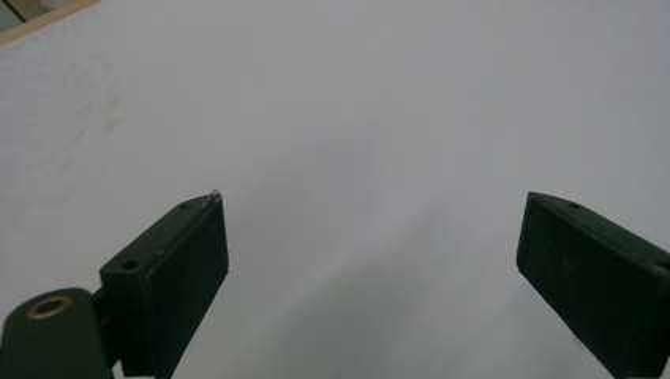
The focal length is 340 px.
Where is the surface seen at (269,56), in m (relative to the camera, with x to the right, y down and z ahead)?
(-0.046, -0.094, 0.241)

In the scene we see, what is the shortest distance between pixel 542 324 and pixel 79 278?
0.202 m

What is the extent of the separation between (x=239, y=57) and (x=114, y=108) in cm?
9.1

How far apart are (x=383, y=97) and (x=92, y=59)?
23.6 cm

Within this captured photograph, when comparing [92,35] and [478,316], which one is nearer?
[478,316]

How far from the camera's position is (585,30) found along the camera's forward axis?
0.691 feet

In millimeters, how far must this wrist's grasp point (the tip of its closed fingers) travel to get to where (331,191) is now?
59

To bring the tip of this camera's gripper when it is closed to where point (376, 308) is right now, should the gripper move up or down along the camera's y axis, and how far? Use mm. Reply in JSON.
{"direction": "down", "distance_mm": 40}

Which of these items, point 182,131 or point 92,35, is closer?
point 182,131

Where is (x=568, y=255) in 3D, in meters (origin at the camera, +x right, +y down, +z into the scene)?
(0.053, 0.015, 0.078)

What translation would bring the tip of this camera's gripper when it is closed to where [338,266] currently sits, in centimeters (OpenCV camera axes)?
(-0.8, 2.6, 3.6)

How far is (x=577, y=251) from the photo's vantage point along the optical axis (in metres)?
0.075

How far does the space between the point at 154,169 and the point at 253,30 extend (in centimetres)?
13.5

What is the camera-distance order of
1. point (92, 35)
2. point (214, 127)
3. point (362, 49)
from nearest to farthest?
point (214, 127)
point (362, 49)
point (92, 35)

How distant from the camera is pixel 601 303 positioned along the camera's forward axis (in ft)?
0.228

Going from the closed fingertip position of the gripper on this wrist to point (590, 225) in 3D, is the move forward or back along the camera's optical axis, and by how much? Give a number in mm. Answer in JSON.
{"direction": "back", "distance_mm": 39}

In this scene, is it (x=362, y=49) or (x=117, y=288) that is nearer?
(x=117, y=288)

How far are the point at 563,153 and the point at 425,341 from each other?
0.113 meters

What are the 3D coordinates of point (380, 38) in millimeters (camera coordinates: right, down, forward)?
(31, -104, 235)

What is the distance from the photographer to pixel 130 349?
6.7cm

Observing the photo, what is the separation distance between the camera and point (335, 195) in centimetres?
16.9

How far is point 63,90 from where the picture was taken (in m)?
0.251

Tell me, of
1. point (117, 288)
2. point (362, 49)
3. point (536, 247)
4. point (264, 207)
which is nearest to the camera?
point (117, 288)

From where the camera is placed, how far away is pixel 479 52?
21.3cm

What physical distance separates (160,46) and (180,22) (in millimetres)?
31

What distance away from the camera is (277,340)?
136mm

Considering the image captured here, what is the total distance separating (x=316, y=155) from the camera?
0.607ft
